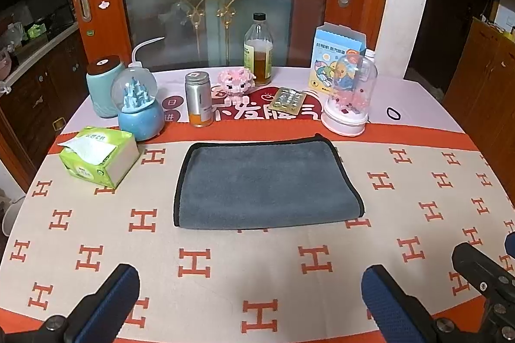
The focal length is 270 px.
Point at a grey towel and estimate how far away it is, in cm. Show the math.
Location: (266, 183)
Edge pixels: (176, 190), (349, 179)
Span in pixels = sqrt((349 - 176)^2 + (190 - 179)^2) = 173 px
True span: about 29.7 cm
Distance = focal length * true span / span in pixels = 270 * 29.7 / 173 = 46.4 cm
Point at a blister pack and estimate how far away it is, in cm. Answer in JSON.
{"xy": [287, 99], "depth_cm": 62.9}
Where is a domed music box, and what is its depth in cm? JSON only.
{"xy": [348, 93], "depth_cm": 49.1}
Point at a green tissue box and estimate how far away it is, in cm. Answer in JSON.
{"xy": [98, 155], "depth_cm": 41.0}
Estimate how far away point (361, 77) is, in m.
0.455
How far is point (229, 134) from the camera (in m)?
0.541
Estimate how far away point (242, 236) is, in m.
0.392
